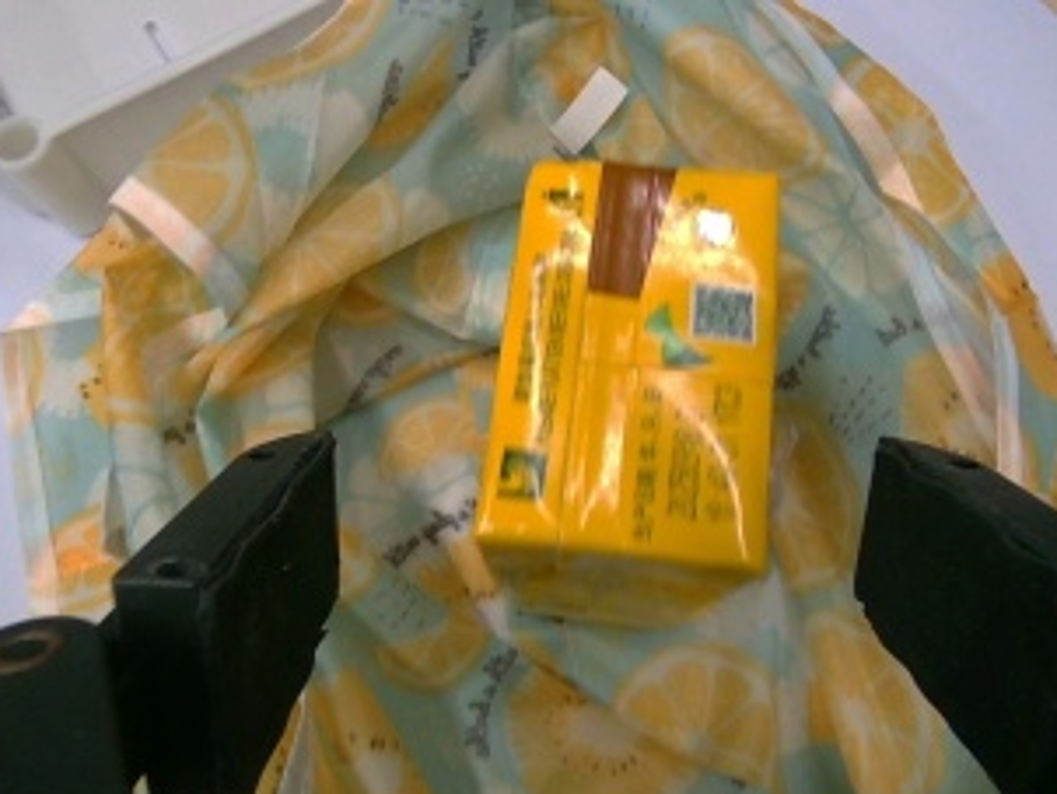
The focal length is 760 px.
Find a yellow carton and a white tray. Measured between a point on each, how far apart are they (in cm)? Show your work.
Yellow carton: at (631, 435), depth ≈ 11.5 cm
White tray: at (36, 89), depth ≈ 24.7 cm
Offset in the image plane ≈ 20.8 cm
Depth offset = 24.7 − 11.5 = 13.2 cm
Straight-line distance = √(offset in the image plane² + depth offset²) = √(20.8² + 13.2²) = 24.6 cm
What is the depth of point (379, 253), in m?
0.19
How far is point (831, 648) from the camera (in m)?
0.19
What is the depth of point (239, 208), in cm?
16.5
